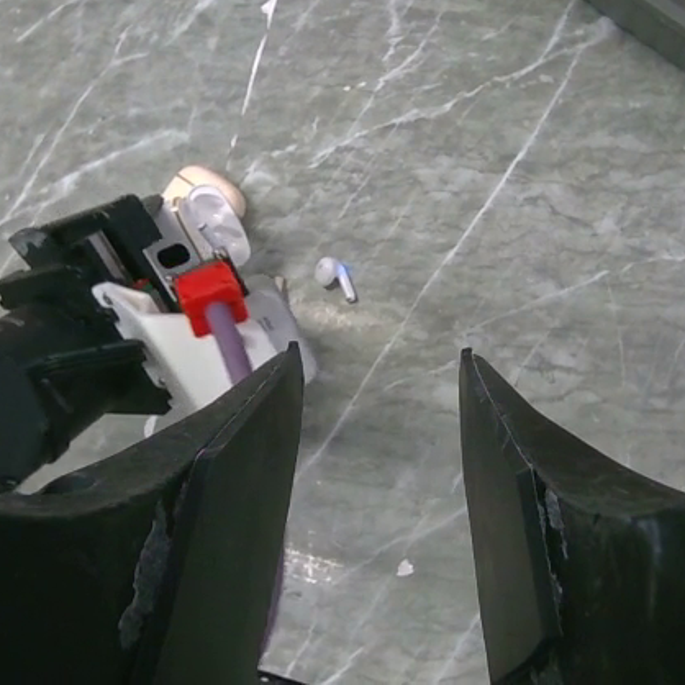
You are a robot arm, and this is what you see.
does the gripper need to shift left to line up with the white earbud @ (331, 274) Yes
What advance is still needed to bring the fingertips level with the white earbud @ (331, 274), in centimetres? That'd be 17.9 cm.
